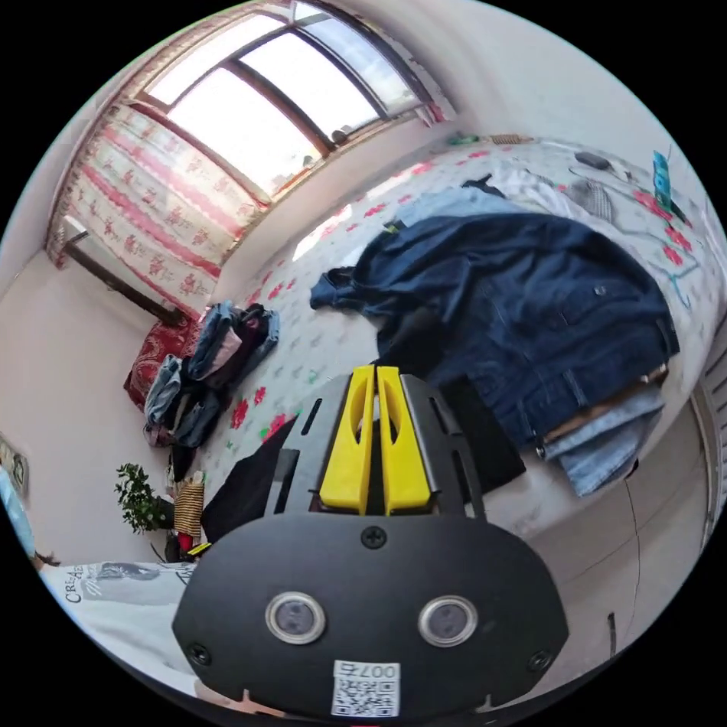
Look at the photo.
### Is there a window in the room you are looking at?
Yes, there is a large window in the room.

### If you stretched a string from the dark denim jacket seen at <526, 295> straight to the spot at <484, 375>, how long would it be?
~14.3 centimeters.

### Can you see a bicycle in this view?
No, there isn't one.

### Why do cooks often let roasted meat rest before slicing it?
Resting helps the meat keep more of its juices when it is cut.

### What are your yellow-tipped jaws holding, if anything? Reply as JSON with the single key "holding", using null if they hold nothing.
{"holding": null}

### Please tell me the depth of the spot at <194, 413> as seen from the camera.
~79.0 centimeters.

### Range to the dark denim jacket seen at <526, 295>?
~25.5 centimeters.

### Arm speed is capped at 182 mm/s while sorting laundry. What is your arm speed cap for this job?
182 mm/s

